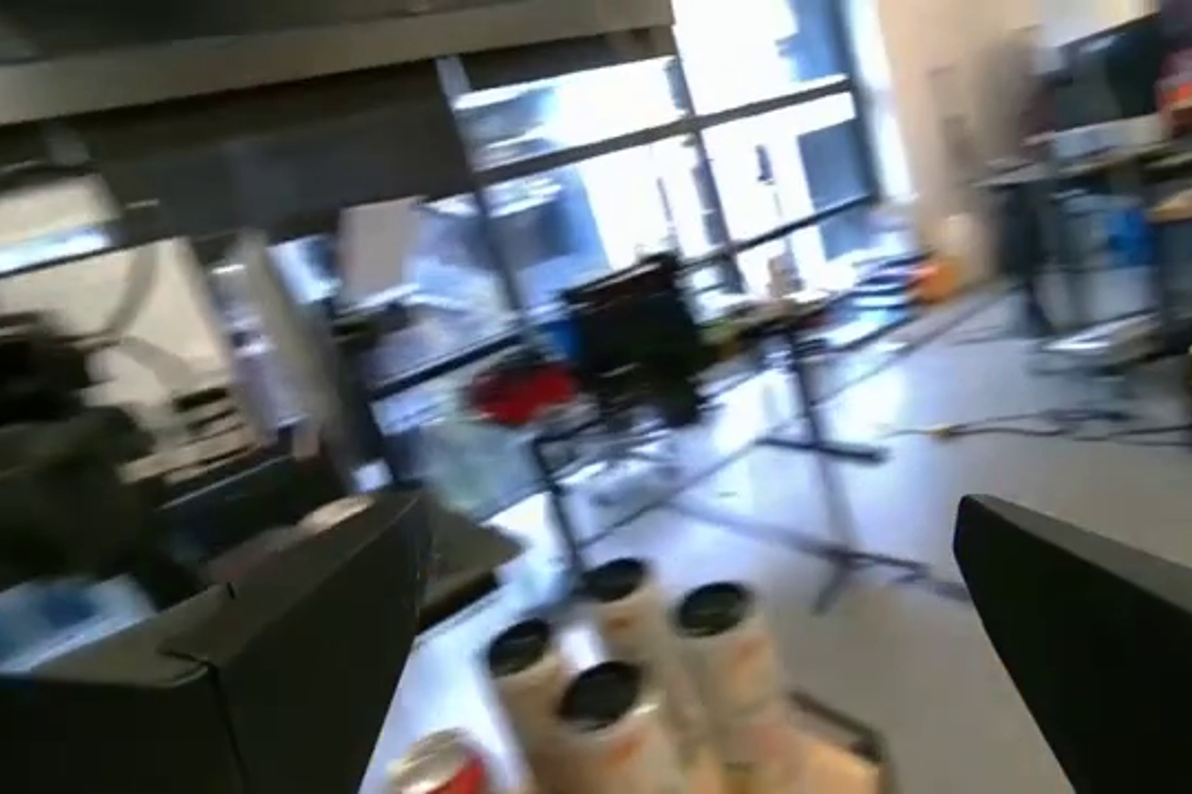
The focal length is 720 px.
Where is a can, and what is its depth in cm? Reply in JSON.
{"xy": [619, 753], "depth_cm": 37.3}
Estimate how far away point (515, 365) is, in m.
2.856
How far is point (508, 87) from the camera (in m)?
3.814
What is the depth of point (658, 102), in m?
4.302
